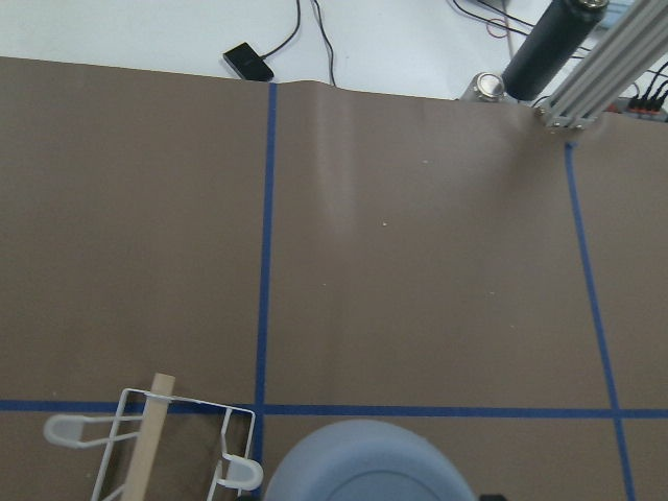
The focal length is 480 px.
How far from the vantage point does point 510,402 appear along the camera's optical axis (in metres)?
0.54

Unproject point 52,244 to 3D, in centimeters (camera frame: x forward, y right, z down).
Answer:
(52.4, -30.4, -0.8)

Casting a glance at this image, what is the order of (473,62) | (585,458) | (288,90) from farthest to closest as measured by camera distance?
(473,62) → (288,90) → (585,458)

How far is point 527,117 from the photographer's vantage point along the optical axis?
0.66m

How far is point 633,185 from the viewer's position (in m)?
0.65

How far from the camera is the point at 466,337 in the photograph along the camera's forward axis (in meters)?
0.55

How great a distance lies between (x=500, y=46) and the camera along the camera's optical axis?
2.734 ft

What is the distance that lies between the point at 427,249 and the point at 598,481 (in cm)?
31.1

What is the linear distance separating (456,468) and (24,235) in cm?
52.4

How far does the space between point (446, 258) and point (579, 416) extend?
0.754 feet

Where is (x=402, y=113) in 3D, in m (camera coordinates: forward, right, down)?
(0.636, 0.090, -0.183)

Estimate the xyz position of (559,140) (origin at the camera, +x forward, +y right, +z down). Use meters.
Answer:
(0.656, 0.306, -0.152)

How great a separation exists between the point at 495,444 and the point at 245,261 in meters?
0.34

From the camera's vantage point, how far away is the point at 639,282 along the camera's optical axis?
1.985 ft

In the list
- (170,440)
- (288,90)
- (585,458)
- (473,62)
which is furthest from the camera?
(473,62)

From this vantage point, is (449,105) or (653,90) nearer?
(449,105)

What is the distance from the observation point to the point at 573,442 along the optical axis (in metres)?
0.53

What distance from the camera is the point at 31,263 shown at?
0.51 meters

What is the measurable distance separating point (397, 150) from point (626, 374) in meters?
0.38

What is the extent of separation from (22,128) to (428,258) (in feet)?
1.63

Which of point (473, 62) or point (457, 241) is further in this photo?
point (473, 62)

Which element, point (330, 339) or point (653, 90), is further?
point (653, 90)

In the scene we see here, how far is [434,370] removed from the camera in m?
0.54
